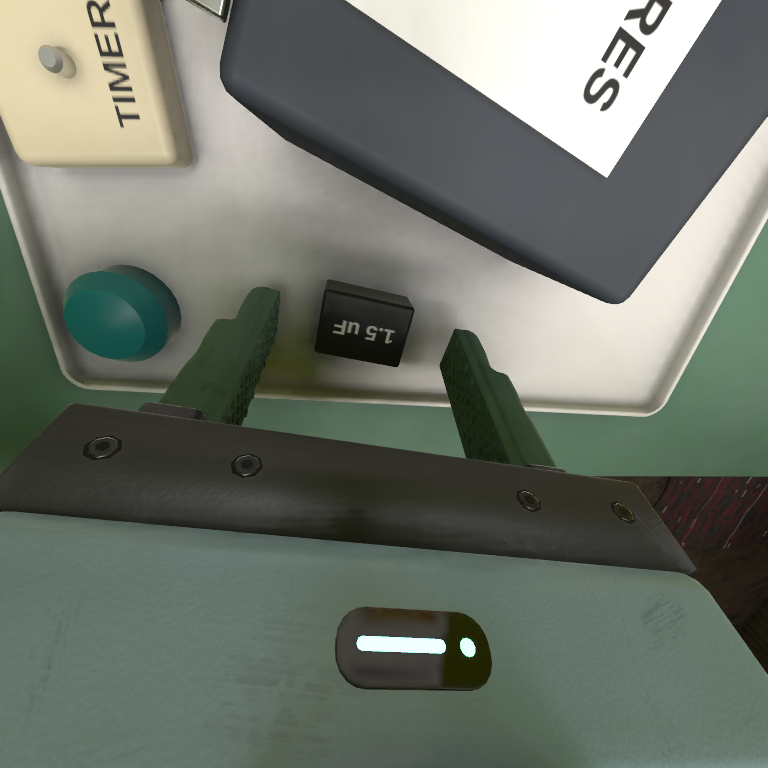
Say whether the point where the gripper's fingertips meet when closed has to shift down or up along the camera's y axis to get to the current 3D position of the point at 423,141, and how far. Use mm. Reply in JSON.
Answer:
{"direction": "up", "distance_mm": 29}

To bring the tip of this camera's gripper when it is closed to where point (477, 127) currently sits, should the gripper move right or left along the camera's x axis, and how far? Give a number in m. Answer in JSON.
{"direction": "right", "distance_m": 0.027}

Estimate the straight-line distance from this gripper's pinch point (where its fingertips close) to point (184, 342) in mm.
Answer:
87

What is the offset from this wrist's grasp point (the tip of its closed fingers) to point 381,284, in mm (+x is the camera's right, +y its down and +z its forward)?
(6, -23, 12)

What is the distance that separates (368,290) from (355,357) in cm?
3.0

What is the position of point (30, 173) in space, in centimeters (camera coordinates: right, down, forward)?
(-12.9, -7.7, 13.2)

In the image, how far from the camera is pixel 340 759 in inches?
1.35

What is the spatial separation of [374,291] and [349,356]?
31mm

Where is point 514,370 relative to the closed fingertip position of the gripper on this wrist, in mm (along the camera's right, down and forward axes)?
(76, 15, 40)

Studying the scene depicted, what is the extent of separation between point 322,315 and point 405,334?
1.40 inches

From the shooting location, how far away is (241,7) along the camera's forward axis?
0.210 feet

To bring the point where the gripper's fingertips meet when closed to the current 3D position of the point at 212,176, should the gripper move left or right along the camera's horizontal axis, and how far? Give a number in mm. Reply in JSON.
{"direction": "left", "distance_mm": 58}

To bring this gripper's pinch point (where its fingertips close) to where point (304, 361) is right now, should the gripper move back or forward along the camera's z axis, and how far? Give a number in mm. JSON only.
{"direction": "forward", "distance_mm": 27}

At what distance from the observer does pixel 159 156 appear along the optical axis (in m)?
0.118

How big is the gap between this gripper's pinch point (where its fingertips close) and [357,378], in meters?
0.039

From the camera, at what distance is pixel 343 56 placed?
0.224 ft

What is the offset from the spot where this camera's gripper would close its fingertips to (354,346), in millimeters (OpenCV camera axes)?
(-5, 6, 4)

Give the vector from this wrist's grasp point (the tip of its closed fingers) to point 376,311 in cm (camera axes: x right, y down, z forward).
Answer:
(0.4, -0.8, -0.3)

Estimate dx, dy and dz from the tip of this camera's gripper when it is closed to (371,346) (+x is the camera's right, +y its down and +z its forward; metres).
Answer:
(0.002, 0.006, 0.005)

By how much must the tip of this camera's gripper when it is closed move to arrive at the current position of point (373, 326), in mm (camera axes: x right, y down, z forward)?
(3, -2, 0)
